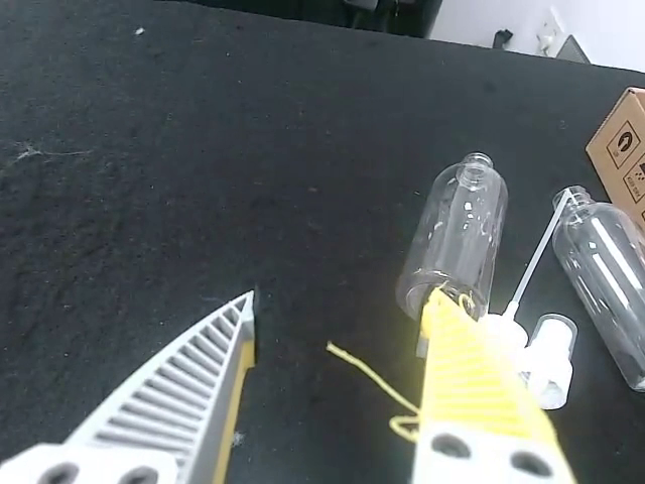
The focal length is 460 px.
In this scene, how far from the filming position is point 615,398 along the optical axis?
208 millimetres

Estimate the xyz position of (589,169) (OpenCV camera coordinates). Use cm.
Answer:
(19.4, -4.5, 32.0)

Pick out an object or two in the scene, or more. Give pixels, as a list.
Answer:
- loose yellow thread [367,373]

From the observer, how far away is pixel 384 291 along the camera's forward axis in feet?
0.763

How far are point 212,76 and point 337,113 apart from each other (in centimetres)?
9.5

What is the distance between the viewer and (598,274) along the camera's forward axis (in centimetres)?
24.2

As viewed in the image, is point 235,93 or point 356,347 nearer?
point 356,347

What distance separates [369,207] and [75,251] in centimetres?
15.8

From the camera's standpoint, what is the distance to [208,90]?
32.3 centimetres

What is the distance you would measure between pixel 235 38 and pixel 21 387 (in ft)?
0.961

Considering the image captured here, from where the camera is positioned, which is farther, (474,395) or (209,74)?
(209,74)

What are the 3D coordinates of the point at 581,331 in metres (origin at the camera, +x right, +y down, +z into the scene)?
(0.135, 0.048, 0.230)

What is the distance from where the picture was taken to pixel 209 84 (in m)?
0.327

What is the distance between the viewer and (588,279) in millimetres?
244

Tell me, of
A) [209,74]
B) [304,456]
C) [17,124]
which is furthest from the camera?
[209,74]

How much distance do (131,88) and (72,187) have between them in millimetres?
95

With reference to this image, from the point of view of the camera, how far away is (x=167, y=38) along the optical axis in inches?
14.09

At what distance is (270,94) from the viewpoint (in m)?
0.329
